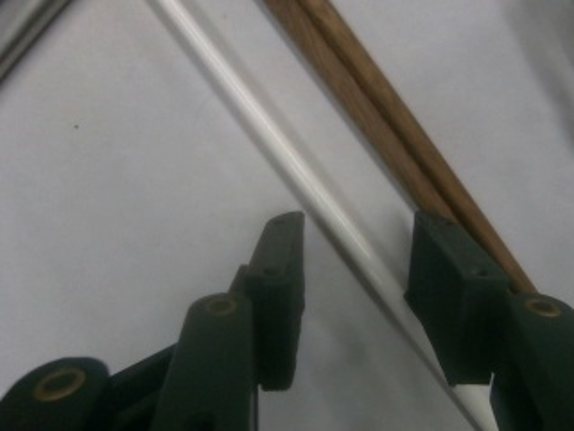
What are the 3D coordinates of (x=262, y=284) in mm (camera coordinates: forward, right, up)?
(69, -4, -12)

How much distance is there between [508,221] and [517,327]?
0.060m

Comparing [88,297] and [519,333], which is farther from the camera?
[88,297]

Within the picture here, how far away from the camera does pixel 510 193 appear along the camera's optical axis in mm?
110

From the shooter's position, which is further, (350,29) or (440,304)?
(350,29)

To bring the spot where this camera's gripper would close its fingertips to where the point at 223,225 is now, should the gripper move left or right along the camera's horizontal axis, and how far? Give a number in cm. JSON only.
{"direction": "left", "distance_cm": 3.7}

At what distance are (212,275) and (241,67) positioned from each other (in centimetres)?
6.0

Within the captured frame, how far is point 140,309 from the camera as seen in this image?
0.113 m

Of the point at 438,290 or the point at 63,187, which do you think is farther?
the point at 63,187

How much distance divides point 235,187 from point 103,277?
1.76 inches

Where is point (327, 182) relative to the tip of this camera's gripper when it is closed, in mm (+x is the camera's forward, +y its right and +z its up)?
(1, -7, 16)

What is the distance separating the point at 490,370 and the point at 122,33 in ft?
0.415

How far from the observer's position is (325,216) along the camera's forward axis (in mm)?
112

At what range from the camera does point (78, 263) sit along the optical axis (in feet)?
0.376

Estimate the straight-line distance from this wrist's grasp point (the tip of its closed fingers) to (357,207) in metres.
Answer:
0.009

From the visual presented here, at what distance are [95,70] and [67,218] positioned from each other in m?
0.043

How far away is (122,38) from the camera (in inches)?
4.57

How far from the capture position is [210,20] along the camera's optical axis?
11.5 centimetres

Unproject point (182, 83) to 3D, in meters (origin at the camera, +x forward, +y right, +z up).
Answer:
(0.115, -0.030, 0.038)

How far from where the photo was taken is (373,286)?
111 millimetres

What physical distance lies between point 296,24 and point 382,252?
0.069m

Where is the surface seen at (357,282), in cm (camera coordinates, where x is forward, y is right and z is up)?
(11.1, 2.1, -1.9)

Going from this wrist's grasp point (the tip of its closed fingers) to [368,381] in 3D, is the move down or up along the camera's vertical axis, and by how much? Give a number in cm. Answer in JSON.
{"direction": "down", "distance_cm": 4.1}

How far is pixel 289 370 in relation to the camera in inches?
2.85

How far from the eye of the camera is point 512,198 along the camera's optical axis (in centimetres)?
11.0
